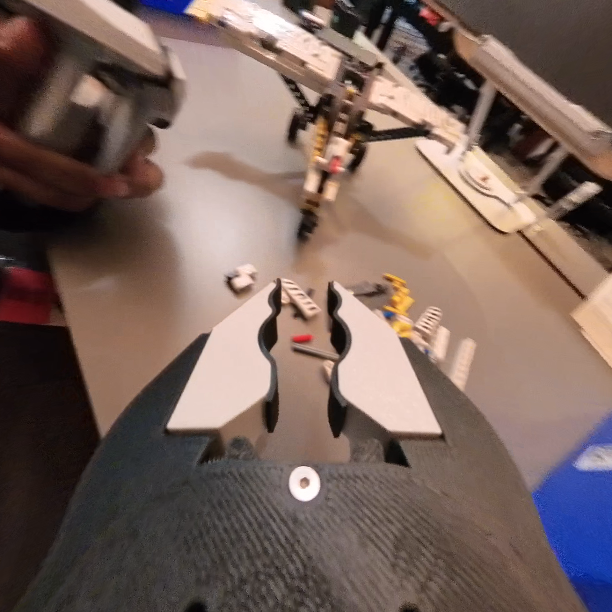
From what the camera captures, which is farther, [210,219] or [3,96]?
[210,219]

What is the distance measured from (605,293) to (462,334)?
1.222 feet

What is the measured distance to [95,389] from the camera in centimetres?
14.1

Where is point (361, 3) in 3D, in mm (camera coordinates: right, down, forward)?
(128, -690, 586)

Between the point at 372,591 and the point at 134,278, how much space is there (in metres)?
0.200

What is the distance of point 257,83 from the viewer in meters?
0.373

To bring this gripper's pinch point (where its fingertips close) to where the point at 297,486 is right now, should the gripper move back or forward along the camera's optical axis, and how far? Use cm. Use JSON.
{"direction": "back", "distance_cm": 10.2}

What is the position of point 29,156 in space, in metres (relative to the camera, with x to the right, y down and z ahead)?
(-0.140, -0.075, 0.130)

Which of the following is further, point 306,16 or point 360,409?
point 306,16

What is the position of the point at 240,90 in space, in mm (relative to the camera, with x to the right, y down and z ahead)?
(-89, -291, 347)

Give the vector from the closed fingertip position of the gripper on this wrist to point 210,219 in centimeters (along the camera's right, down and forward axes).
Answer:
(-8.4, -6.1, 7.3)

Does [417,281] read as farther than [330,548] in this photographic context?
Yes

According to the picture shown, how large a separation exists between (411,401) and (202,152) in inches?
11.76

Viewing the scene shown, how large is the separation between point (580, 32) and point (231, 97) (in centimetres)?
41.2

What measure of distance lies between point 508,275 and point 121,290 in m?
0.440

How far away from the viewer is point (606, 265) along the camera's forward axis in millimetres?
2121

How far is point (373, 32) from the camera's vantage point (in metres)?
2.005

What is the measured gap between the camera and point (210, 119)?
0.295m

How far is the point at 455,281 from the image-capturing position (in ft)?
1.001

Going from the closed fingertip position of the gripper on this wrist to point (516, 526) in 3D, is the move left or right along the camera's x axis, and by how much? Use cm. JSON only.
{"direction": "right", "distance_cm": 3.9}

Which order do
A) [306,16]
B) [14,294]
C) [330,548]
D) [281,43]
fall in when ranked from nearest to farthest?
1. [330,548]
2. [14,294]
3. [281,43]
4. [306,16]

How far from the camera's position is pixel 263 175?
0.279 m

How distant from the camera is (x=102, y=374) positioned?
146mm

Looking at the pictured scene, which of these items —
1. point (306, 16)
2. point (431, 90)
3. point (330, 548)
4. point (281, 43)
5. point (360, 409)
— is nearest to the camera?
point (330, 548)

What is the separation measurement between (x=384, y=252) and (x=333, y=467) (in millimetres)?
264

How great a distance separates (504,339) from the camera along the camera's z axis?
282mm

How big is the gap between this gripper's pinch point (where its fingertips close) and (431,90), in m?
2.220
